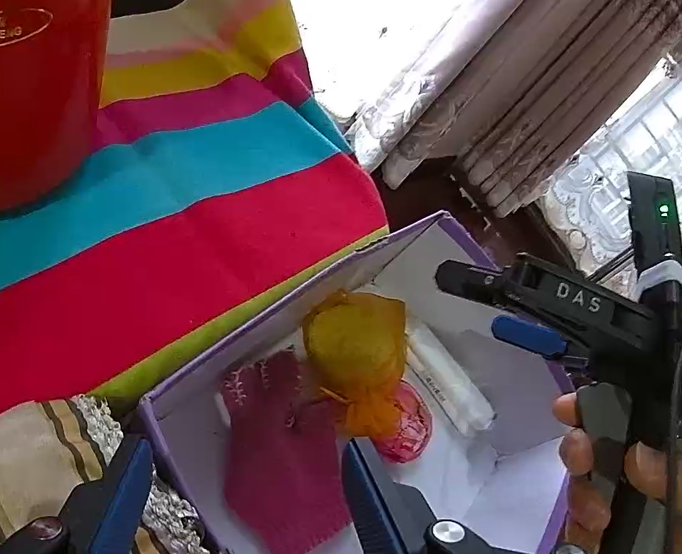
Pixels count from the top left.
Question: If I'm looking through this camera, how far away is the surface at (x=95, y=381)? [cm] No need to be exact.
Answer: 17

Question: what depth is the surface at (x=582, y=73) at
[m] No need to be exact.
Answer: 1.32

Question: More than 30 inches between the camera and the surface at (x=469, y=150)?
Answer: Yes.

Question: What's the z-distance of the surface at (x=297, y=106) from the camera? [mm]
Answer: 352

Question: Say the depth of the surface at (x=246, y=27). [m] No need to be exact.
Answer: 0.34

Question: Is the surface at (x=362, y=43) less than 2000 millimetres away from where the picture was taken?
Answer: Yes.

